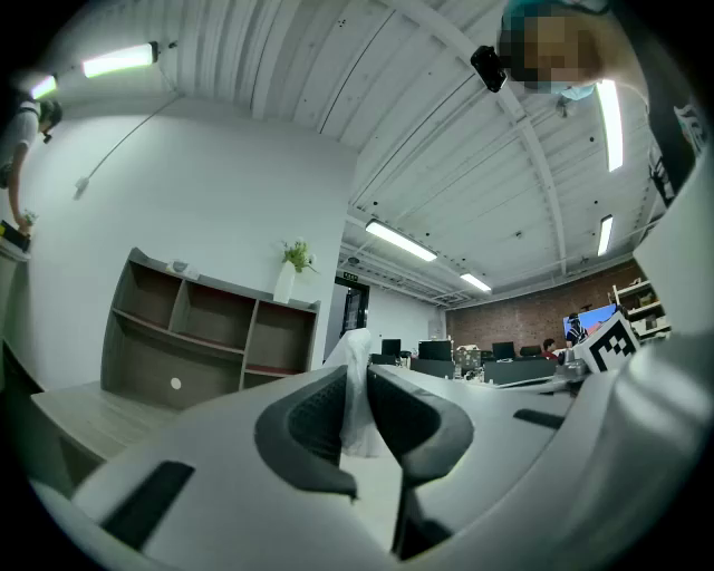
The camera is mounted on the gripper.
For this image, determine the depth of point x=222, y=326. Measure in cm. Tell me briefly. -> The z-distance from the camera to point x=222, y=326 is 58.9 cm.
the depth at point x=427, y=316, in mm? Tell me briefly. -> Point x=427, y=316 has a depth from the camera of 4650 mm.
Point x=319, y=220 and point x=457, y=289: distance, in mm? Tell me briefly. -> The 3D distance between point x=319, y=220 and point x=457, y=289 comes to 4261 mm.
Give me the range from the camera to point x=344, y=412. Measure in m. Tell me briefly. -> In camera coordinates, point x=344, y=412 has a depth of 0.094 m.
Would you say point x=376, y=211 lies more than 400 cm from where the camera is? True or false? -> false
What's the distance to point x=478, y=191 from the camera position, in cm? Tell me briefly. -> In camera coordinates, point x=478, y=191 has a depth of 153.6 cm.
